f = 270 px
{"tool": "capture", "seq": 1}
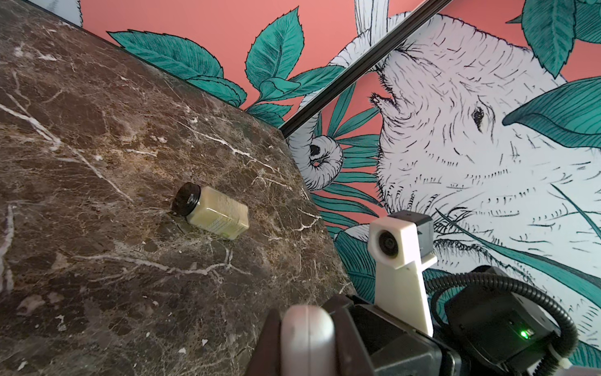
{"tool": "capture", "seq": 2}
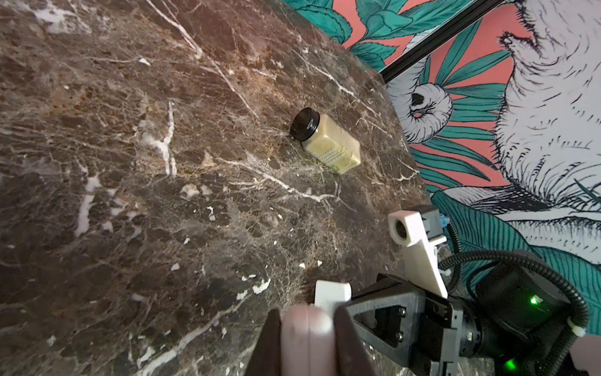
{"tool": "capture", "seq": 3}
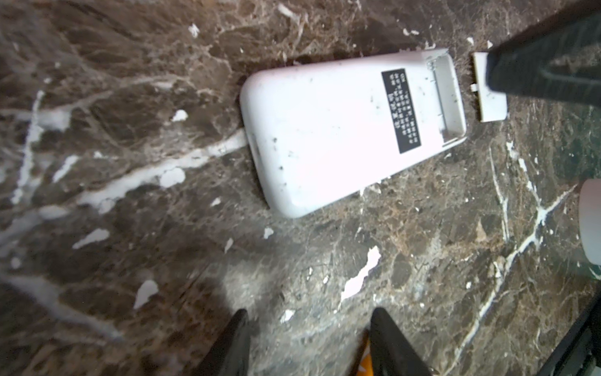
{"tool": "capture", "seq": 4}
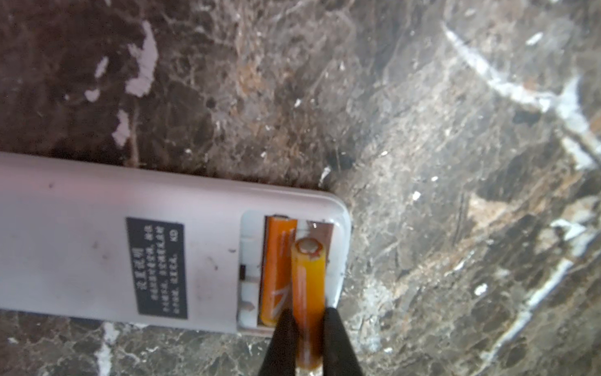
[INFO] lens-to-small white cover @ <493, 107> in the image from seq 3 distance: 19.9 cm.
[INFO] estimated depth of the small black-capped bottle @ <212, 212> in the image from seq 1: 38.5 cm.
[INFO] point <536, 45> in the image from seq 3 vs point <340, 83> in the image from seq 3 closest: Point <536, 45> in the image from seq 3.
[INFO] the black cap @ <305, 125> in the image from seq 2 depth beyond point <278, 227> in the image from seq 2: 5.0 cm.
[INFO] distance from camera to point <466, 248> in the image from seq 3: 18.7 cm.
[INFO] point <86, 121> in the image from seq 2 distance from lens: 20.1 cm.
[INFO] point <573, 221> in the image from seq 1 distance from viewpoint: 55.7 cm.
